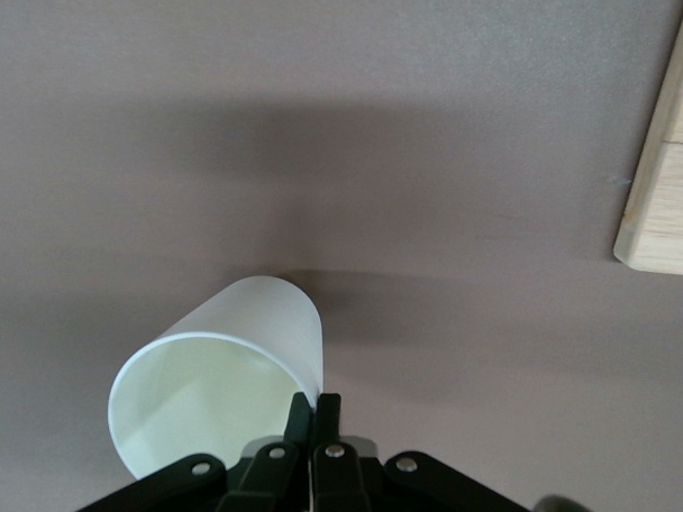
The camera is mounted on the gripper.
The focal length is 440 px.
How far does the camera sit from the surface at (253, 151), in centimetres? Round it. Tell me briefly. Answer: From where the picture was taken, the surface at (253, 151) is about 20 centimetres away.
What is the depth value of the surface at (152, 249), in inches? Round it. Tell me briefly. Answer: The camera sees the surface at (152, 249) at a depth of 9 inches.
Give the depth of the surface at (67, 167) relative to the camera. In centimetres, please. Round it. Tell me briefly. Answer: From the lens, the surface at (67, 167) is about 22 centimetres away.
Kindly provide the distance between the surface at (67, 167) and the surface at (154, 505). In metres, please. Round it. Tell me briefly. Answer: The surface at (67, 167) and the surface at (154, 505) sit about 0.18 metres from each other.
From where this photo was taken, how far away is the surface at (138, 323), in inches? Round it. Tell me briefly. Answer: Seen from the camera, the surface at (138, 323) lies at a depth of 10 inches.
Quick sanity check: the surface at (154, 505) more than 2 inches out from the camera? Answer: Yep.
